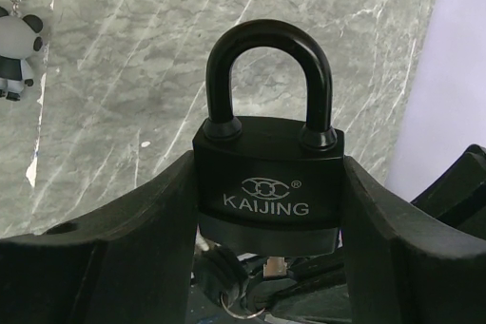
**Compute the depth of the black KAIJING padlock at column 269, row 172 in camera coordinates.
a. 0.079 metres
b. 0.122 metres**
b.

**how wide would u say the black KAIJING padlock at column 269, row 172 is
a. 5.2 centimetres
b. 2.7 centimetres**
a.

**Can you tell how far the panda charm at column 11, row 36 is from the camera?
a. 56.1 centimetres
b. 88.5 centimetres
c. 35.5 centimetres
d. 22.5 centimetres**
d.

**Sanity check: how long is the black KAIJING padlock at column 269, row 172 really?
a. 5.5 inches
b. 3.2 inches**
b.

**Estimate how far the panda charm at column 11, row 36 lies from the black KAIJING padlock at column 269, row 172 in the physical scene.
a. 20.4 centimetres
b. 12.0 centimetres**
a.

